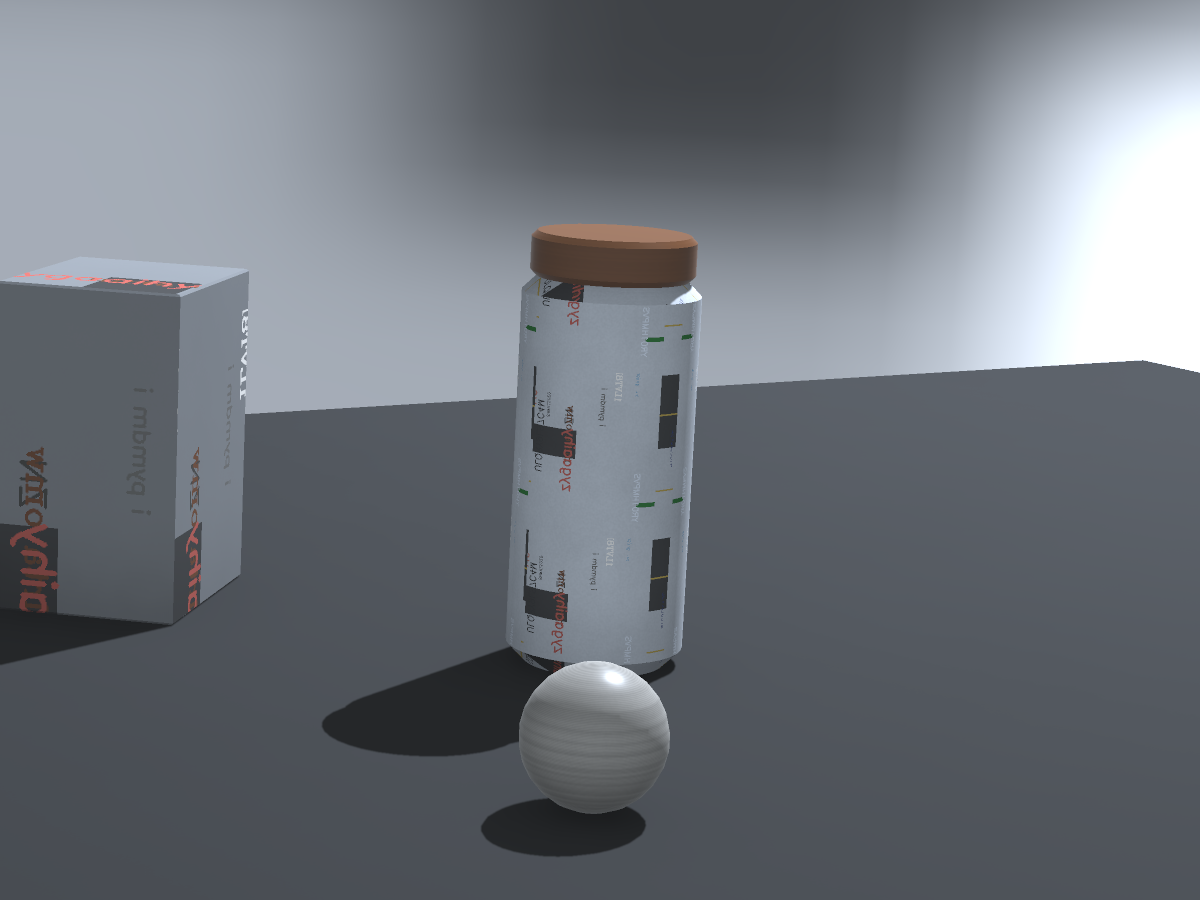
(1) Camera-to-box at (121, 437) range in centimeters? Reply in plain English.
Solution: From the viewpoint of this photo, the box at (121, 437) is 96.2 cm away.
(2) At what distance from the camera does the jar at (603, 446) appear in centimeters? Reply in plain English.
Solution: The depth of the jar at (603, 446) is 91.2 cm.
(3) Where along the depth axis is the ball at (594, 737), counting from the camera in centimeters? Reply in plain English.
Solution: Measured from the camera, the ball at (594, 737) is 76.8 cm away.
